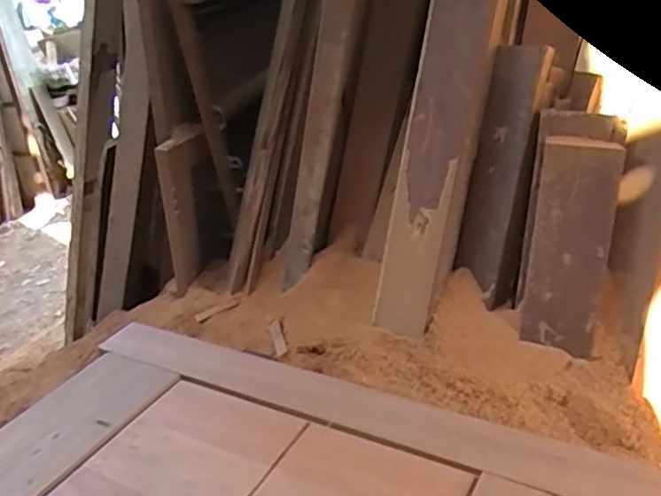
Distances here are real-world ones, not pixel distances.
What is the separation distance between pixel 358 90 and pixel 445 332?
1.874 feet

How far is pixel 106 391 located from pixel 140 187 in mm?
800

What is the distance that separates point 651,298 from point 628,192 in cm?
18.3

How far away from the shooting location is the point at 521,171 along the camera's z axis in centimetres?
112.3

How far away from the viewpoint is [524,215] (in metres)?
1.140

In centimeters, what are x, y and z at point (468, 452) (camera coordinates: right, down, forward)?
(21.1, 31.2, 96.7)

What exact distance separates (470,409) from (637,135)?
0.546m

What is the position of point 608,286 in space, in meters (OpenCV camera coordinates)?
(0.477, 0.066, 1.087)

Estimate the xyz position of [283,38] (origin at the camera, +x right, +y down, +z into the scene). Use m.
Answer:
(-0.106, -0.467, 1.409)

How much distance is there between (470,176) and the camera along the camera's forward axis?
1.179 m

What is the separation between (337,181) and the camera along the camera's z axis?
147.9 cm

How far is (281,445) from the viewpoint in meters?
1.028

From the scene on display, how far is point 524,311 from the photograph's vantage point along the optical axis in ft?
3.755

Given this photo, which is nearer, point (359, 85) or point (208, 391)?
point (208, 391)

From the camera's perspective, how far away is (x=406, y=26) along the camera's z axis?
1301 mm

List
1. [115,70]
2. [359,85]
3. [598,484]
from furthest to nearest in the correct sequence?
[115,70] > [359,85] > [598,484]

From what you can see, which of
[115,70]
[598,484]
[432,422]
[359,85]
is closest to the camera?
[598,484]

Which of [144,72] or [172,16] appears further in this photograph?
[144,72]

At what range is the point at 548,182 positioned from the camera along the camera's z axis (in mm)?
1093

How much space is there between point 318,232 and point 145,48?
0.655 m

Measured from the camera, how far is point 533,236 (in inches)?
43.96

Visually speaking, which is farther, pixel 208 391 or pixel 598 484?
pixel 208 391

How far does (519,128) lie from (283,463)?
0.694m
